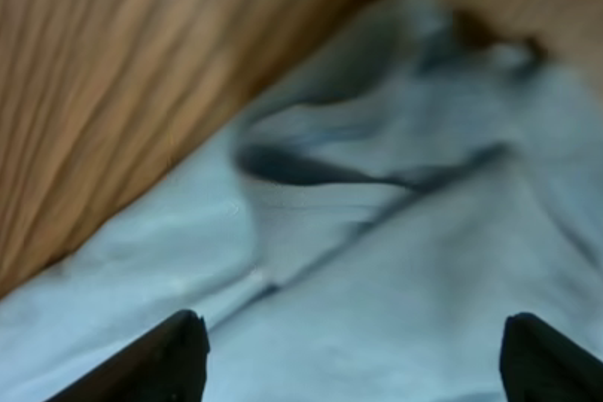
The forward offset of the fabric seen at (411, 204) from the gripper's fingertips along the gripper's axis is 2.4 in.
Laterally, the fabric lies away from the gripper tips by 0.7 in right.
